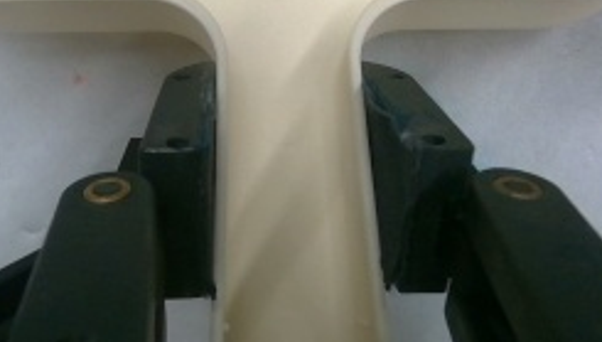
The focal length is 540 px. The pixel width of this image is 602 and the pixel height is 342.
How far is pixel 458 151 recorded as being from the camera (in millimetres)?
76

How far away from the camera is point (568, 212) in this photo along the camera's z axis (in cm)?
7.1

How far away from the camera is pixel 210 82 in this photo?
0.300ft

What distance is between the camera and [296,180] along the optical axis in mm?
103

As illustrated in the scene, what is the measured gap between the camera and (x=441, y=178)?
0.076 metres

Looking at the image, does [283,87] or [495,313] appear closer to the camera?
[495,313]

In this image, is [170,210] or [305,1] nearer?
[170,210]

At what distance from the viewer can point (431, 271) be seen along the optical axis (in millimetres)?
82

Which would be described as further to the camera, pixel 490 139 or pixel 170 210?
pixel 490 139

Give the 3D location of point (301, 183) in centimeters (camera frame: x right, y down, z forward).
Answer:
(0.0, 0.2, 10.3)

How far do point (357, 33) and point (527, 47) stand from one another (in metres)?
0.062

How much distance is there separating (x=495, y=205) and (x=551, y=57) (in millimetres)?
78

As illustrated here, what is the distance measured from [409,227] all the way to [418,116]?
0.056ft

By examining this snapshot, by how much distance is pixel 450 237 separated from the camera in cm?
8.0

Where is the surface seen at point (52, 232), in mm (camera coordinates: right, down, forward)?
(-30, 8, 63)

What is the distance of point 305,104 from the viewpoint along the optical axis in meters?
0.104

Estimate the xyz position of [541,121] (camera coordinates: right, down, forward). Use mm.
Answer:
(57, -12, 132)

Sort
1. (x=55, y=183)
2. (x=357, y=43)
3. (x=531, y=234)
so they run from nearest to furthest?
(x=531, y=234)
(x=357, y=43)
(x=55, y=183)

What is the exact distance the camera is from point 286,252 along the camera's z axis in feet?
0.330

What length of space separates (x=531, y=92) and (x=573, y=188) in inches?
0.97

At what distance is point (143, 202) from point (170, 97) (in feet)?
0.080

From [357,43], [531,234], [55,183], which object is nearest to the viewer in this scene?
[531,234]

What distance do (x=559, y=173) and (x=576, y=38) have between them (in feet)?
0.111
